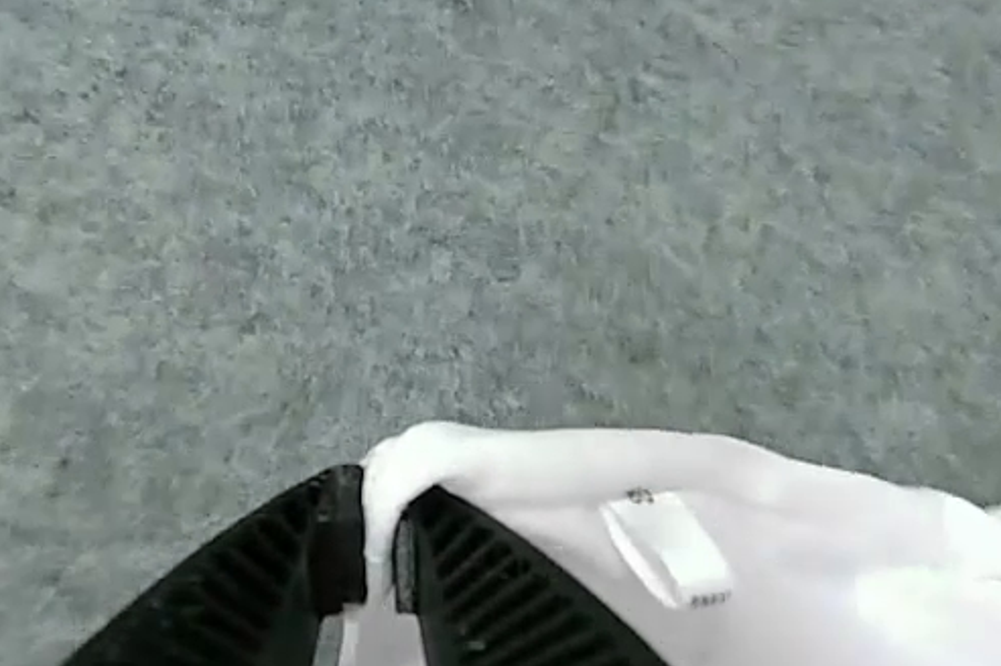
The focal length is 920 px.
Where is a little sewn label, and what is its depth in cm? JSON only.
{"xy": [666, 547], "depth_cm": 14.9}
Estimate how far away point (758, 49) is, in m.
0.243
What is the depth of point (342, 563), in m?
0.122
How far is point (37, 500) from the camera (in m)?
0.160
